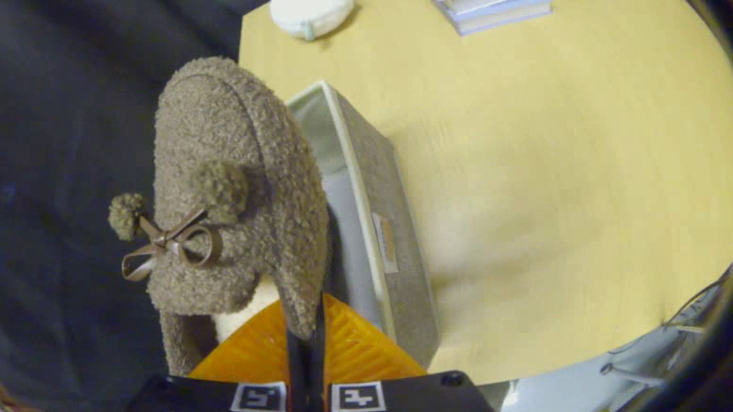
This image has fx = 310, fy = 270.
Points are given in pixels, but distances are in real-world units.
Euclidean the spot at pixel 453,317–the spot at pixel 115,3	820 millimetres
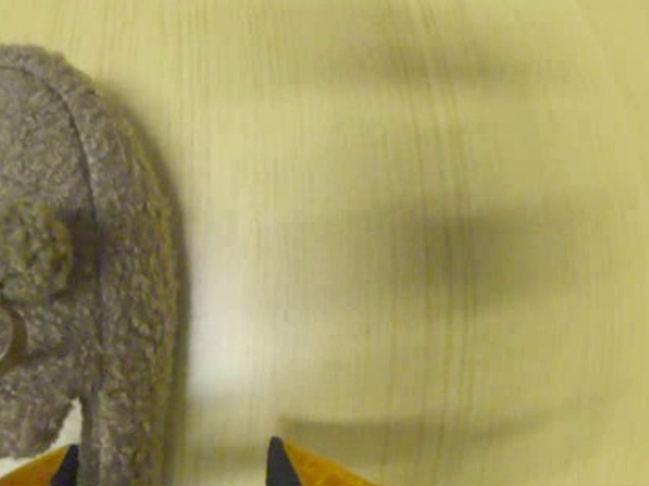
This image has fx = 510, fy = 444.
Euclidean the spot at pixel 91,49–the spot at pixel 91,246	128 millimetres
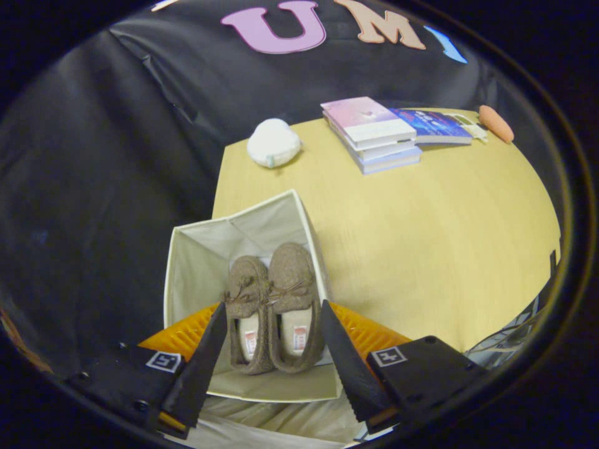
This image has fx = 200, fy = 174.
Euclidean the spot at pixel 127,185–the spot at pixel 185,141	323 millimetres
